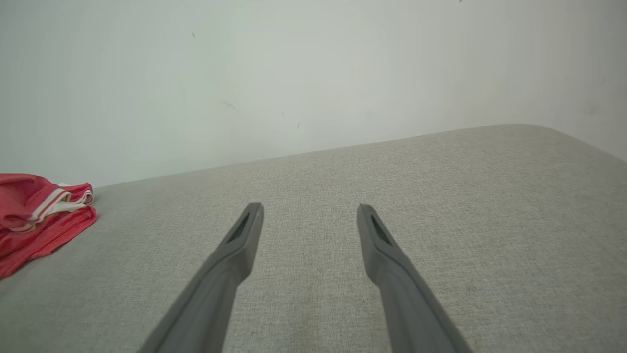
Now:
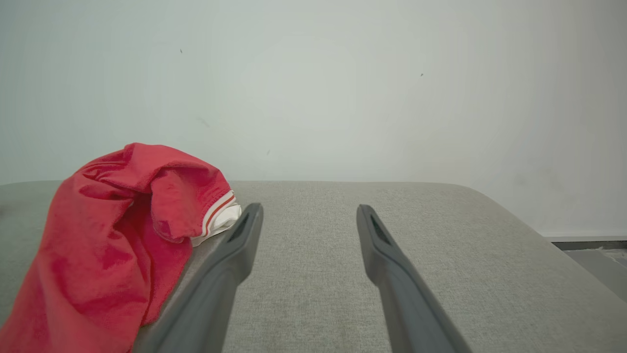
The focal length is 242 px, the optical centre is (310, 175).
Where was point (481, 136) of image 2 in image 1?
[541, 62]
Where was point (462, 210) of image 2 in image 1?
[534, 150]
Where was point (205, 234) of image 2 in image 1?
hidden
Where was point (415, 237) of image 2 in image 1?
[484, 188]
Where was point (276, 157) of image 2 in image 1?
[307, 128]
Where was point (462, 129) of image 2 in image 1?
[516, 59]
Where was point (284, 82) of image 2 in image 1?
[303, 43]
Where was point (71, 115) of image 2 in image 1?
[107, 122]
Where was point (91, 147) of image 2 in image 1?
[132, 149]
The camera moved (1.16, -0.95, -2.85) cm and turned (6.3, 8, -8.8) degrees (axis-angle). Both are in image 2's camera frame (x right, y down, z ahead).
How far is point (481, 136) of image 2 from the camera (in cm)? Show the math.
Same point in image 1: (541, 62)
Lens distortion: too large to triangulate
Depth ≈ 61.8 cm
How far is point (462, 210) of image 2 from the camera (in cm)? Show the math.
Same point in image 1: (534, 150)
Lens distortion: too large to triangulate
Depth ≈ 36.9 cm
